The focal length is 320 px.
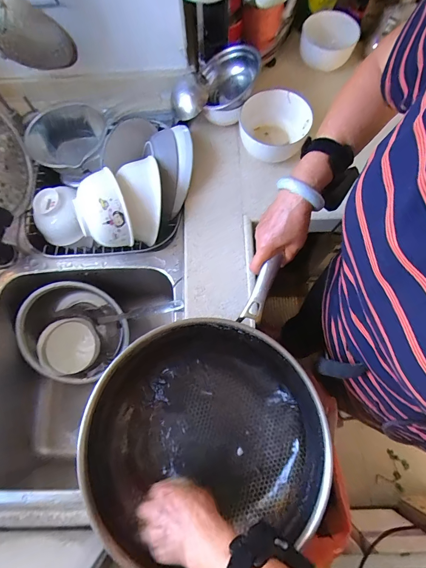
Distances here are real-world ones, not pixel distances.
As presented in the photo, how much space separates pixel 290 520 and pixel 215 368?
223mm

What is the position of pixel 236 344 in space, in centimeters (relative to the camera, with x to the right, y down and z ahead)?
(3.8, 9.8, 51.5)

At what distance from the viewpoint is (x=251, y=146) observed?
0.63m

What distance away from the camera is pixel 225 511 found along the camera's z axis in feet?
1.48

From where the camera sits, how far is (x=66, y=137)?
0.68 m

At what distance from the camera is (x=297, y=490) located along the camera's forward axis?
0.43 meters

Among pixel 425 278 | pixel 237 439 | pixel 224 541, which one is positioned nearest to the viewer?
pixel 425 278

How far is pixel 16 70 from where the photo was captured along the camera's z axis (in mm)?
631

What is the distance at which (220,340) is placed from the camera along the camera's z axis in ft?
1.69

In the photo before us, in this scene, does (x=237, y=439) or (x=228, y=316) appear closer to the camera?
(x=237, y=439)

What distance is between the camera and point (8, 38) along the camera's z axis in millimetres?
517

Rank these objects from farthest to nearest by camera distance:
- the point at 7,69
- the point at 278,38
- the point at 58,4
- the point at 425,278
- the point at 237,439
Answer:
the point at 278,38 > the point at 7,69 > the point at 58,4 > the point at 237,439 > the point at 425,278

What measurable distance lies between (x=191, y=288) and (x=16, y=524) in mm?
447

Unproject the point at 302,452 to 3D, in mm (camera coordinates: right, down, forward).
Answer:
(127, 240, 451)

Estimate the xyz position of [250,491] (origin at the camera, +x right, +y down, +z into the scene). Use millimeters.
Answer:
(54, 301, 460)

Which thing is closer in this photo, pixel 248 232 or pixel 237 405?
pixel 237 405

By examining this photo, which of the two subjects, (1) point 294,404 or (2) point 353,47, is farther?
(2) point 353,47

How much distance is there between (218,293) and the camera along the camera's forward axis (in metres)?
0.58

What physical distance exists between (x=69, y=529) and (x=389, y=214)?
1.887ft

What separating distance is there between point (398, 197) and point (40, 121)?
0.69 m

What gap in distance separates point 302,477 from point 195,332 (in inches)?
9.95

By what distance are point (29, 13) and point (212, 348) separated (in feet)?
1.95

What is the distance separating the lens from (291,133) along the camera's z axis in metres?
0.64
